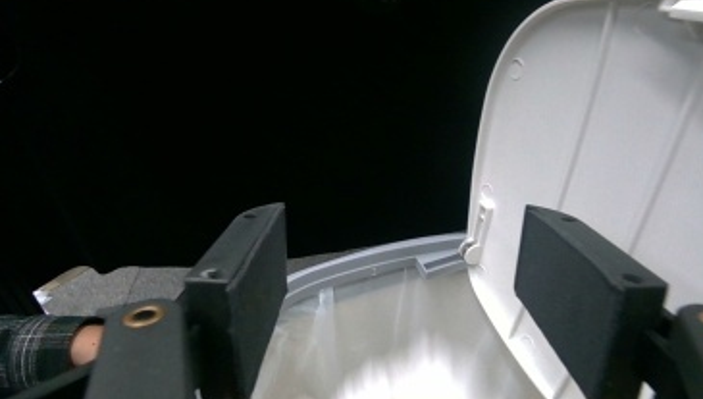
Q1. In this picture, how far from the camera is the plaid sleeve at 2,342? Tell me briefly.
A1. The plaid sleeve at 2,342 is at a depth of 37.9 centimeters.

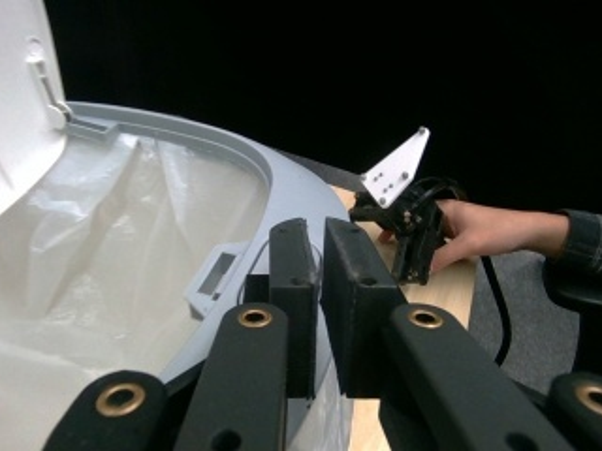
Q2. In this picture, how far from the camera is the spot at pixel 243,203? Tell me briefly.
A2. The spot at pixel 243,203 is at a depth of 20.8 centimeters.

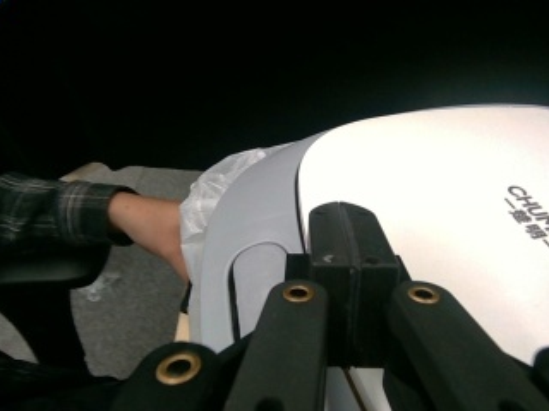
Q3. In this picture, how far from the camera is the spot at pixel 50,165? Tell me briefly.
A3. The spot at pixel 50,165 is at a depth of 131.8 centimeters.

